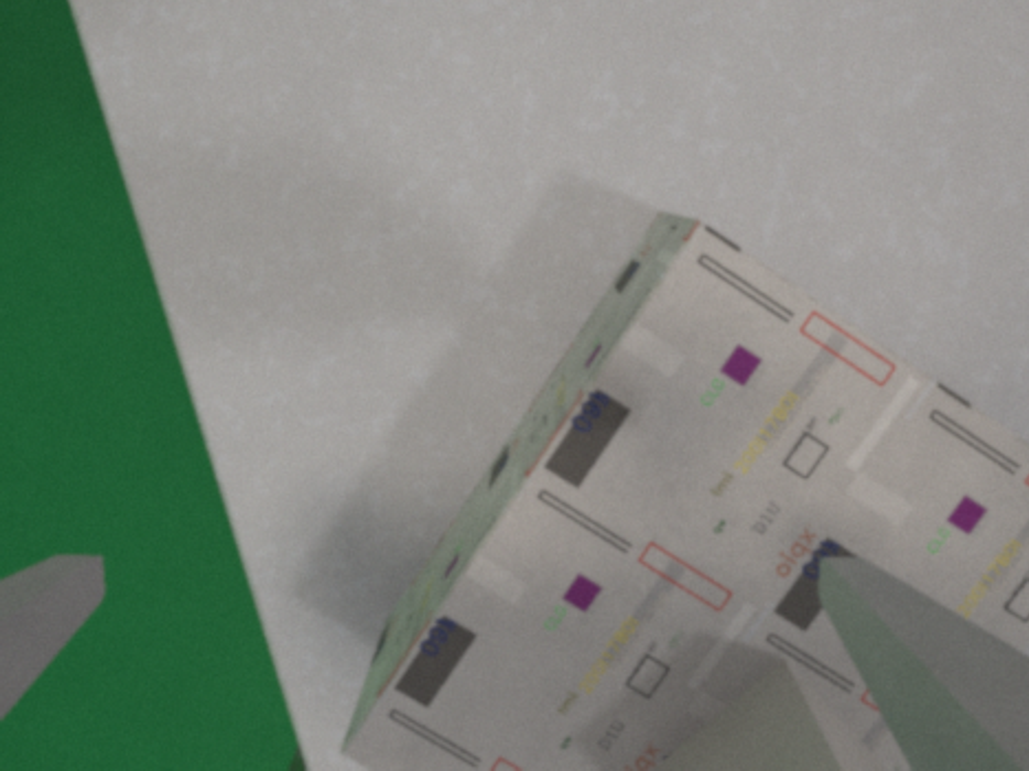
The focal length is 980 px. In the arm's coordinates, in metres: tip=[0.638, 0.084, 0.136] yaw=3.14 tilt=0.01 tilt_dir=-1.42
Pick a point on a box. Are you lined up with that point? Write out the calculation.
Box: at (706, 529)
Spot straight below the gripper: (500, 388)
Gap right in the picture ~ 0.046 m
Gap up in the picture ~ -0.015 m
Picture right, in the arm's axes = (cos(yaw), sin(yaw)) = (cos(3.14), sin(3.14)) = (-1.000, 0.002)
Picture up, in the arm's axes = (-sin(yaw), cos(yaw)) = (-0.002, -1.000)
Move = gap right * picture right + gap up * picture up = 0.046 * (-1.000, 0.002) + (-0.015) * (-0.002, -1.000) = (-0.046, 0.015) m
Goal = tip + move = (0.638, 0.084) + (-0.046, 0.015) = (0.592, 0.099) m
Distance to move = sqrt((-0.046)**2 + 0.015**2) = 0.048 m
Lined up (within 0.02 m)? 0.048 >= 0.02, so no
